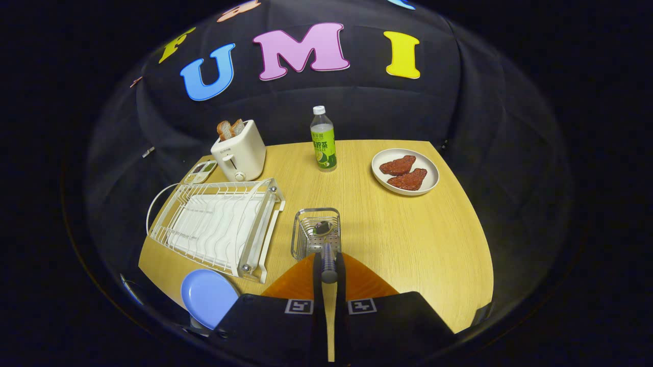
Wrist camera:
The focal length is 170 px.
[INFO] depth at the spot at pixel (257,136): 523 millimeters
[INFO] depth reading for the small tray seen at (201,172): 555 millimeters
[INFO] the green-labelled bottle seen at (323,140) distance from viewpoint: 406 millimeters
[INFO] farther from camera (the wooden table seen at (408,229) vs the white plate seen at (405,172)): the white plate
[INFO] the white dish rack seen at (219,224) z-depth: 358 millimeters
